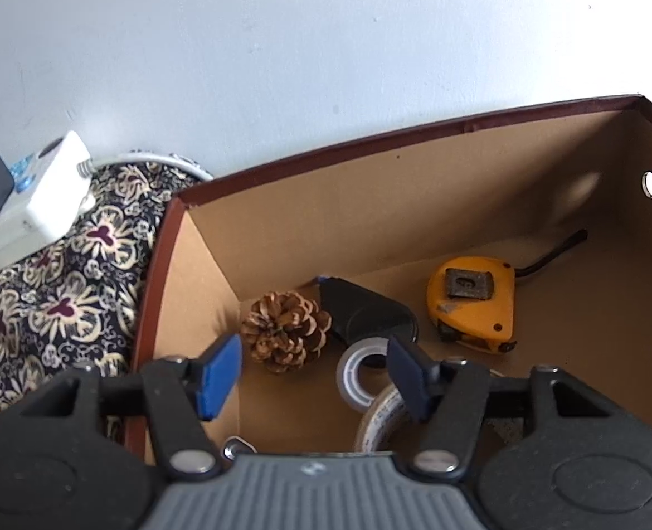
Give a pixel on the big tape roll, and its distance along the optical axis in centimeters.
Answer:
(384,417), 18.5 centimeters

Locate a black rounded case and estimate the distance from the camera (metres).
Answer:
[368, 315], 0.259 metres

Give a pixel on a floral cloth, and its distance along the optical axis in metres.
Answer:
[42, 309], 0.163 metres

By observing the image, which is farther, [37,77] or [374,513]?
[37,77]

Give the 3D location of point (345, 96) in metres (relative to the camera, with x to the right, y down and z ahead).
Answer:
(0.013, -0.113, 0.262)

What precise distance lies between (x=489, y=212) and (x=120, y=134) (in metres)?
0.267

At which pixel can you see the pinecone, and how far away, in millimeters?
[285, 330], 242 millimeters

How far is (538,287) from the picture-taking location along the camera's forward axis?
257 mm

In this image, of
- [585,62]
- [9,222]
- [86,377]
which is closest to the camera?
[86,377]

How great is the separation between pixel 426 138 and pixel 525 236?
0.124 meters

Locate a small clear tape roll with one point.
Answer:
(361, 373)

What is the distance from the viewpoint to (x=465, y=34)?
233 mm

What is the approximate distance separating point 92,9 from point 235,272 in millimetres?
205

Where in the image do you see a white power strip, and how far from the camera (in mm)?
[7,219], 182 mm

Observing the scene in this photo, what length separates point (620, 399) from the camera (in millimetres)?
192

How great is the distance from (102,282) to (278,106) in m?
0.164

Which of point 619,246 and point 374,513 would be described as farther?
point 619,246

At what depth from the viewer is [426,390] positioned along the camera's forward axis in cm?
10.2

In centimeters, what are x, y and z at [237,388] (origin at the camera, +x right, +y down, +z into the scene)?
(-5.7, 8.1, 25.6)

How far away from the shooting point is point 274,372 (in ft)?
0.847

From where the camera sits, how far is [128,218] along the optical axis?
20.5 centimetres

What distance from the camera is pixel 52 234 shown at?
7.77 inches

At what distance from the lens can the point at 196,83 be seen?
9.61 inches
